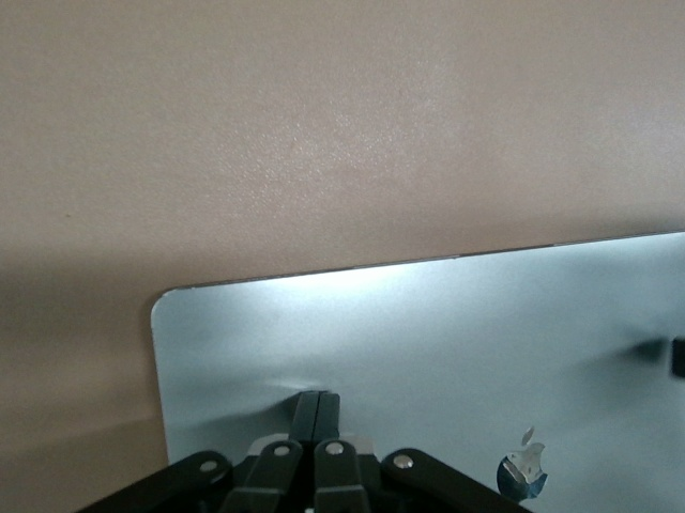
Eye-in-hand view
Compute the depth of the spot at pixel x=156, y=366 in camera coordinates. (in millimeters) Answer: 142 millimeters
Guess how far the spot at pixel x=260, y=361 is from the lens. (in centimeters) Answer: 15 centimeters
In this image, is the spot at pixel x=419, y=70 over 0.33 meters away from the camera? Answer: no
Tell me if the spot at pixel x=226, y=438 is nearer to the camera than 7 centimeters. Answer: no
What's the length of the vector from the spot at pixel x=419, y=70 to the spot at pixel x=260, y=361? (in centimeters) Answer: 13 centimeters
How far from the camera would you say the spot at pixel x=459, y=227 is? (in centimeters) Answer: 18 centimeters
